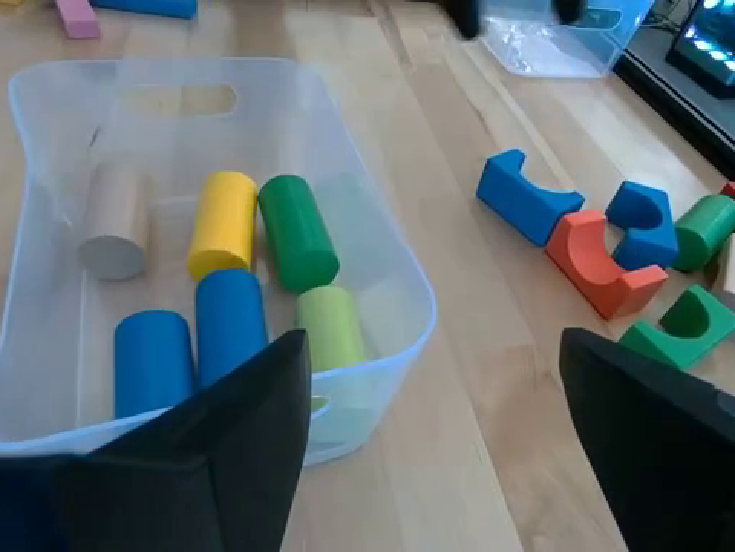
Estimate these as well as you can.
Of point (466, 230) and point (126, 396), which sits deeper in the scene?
Point (466, 230)
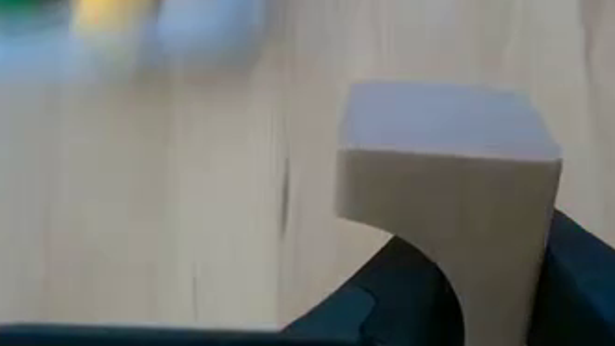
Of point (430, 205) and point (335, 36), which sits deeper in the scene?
Point (335, 36)
